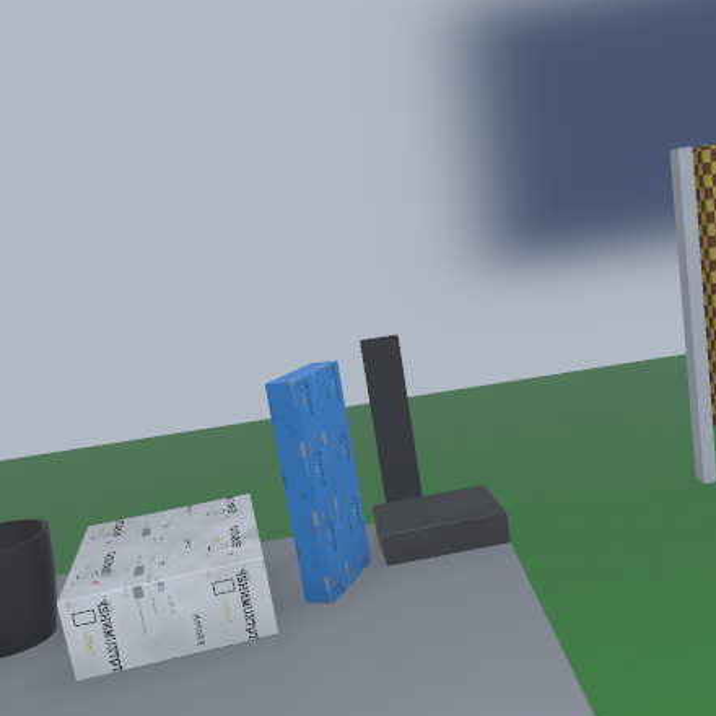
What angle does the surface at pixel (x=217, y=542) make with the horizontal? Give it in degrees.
approx. 0 degrees
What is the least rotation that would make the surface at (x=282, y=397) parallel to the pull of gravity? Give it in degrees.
approx. 0 degrees
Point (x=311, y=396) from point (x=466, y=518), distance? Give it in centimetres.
approx. 20.6 cm
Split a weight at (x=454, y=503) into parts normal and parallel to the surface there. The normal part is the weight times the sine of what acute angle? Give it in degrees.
approx. 90 degrees
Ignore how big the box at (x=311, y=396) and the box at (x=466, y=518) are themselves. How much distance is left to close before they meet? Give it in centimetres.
approx. 1.4 cm
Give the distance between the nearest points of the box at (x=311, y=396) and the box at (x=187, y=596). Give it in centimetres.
approx. 3.0 cm
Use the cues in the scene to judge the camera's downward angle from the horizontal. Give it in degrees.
approx. 8 degrees
